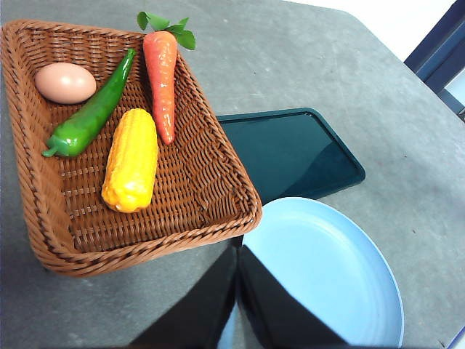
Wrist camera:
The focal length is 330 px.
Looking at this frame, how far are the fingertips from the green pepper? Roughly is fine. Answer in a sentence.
The green pepper sits 286mm from the gripper's fingertips.
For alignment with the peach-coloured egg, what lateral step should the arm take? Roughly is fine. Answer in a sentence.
The off-center distance of the peach-coloured egg from the gripper centerline is 184mm left.
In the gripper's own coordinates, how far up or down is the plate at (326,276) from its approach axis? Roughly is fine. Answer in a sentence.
The up/down offset of the plate at (326,276) from the tool axis, in gripper coordinates, is 176mm down.
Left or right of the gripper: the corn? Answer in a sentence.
To line up with the corn, the gripper must shift left.
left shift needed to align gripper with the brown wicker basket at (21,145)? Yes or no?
yes
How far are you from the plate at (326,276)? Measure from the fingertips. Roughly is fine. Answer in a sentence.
The distance from the fingertips to the plate is 297mm.
